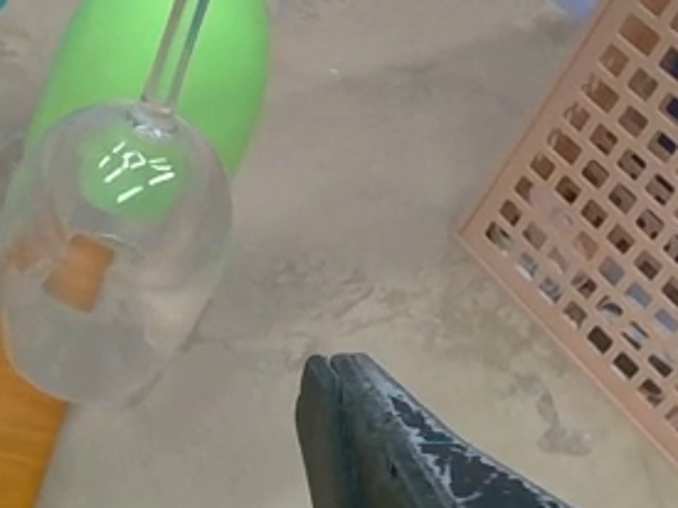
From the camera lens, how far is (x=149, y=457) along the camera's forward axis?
522 mm

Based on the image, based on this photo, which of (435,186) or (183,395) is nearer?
(183,395)

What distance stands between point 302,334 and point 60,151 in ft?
1.082

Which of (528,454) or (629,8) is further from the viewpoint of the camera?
(528,454)

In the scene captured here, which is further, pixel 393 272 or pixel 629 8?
pixel 393 272

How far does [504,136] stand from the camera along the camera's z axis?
809 millimetres

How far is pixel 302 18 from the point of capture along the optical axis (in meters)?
0.823

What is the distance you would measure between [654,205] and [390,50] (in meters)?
0.299

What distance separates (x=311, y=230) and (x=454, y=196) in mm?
123

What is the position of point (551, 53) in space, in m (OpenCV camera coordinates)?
(0.175, -0.170, 0.914)

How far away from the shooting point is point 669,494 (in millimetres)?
633

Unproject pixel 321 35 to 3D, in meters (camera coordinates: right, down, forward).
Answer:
(-0.015, -0.169, 0.818)

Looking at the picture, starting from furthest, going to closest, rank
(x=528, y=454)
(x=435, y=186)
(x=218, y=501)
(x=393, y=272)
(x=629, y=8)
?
1. (x=435, y=186)
2. (x=393, y=272)
3. (x=528, y=454)
4. (x=629, y=8)
5. (x=218, y=501)

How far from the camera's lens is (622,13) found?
0.574 meters

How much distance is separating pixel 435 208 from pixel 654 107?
0.608ft

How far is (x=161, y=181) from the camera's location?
0.966 ft

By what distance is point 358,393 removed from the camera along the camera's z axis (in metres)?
0.129

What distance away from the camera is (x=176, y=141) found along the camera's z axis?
11.57 inches

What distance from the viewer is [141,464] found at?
0.518 m

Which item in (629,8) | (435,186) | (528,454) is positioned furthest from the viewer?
(435,186)

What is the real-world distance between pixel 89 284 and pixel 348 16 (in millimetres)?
586

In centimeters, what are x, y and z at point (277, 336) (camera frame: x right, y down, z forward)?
(-3.7, 4.6, 60.2)

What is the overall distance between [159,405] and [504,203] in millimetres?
260
